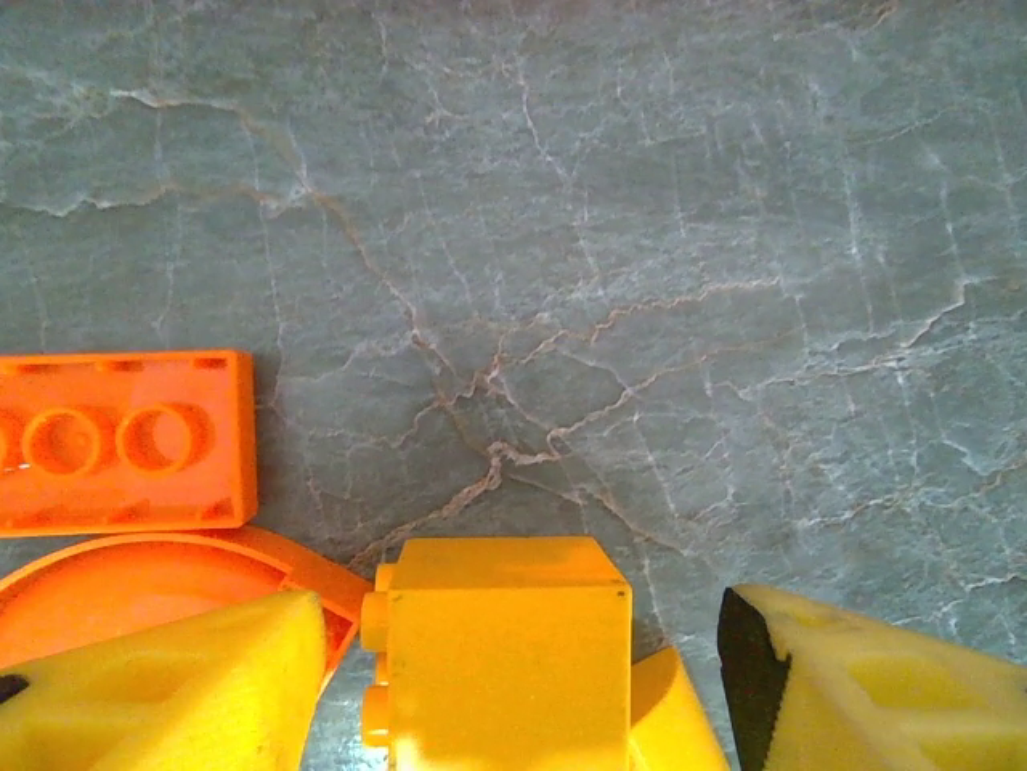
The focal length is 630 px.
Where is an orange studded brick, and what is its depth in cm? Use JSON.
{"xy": [121, 439], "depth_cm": 11.1}
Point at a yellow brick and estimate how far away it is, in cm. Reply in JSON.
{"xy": [504, 651], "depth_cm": 9.8}
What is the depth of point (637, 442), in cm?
13.1
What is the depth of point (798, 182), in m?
0.132
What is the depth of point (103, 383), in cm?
11.3
